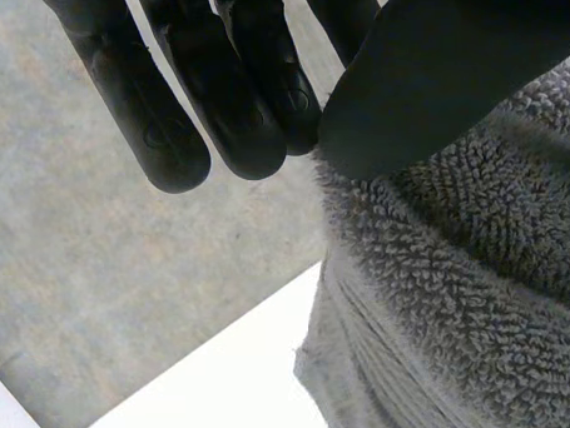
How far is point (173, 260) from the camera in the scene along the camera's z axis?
0.700m

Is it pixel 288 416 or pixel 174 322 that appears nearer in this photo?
pixel 288 416

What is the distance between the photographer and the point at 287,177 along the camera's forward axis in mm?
712

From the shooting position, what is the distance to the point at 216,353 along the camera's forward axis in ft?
2.173

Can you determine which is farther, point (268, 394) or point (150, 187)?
point (150, 187)

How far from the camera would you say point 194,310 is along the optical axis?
0.714m

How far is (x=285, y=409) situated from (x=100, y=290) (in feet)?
1.128

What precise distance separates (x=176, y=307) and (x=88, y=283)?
0.398 feet

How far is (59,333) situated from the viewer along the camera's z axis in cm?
68.6

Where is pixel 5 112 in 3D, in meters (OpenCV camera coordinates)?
(-0.358, -0.132, 0.638)

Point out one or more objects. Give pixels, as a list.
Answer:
- towel (509, 294)

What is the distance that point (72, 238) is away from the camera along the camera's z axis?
67.3cm

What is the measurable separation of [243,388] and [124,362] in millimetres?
244

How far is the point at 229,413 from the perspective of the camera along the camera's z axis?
51.0 cm

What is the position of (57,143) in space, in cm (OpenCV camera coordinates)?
(-29.9, -9.4, 65.4)

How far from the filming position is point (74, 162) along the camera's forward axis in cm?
66.1

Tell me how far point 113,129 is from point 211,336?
0.319m
